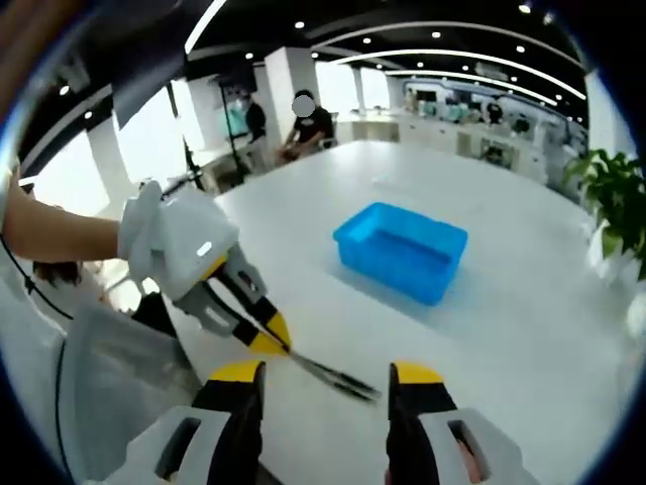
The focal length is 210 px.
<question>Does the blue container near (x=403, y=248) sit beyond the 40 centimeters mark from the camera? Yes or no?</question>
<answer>no</answer>
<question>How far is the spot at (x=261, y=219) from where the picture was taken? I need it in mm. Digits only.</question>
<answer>485</answer>
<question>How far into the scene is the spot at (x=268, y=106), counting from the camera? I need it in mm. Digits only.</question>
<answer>2854</answer>
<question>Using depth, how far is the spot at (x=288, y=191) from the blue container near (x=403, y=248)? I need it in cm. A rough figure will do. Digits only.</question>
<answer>39</answer>
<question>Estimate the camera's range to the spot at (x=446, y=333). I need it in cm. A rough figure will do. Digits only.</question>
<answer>21</answer>
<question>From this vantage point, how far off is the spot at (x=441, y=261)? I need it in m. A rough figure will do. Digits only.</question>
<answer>0.30</answer>
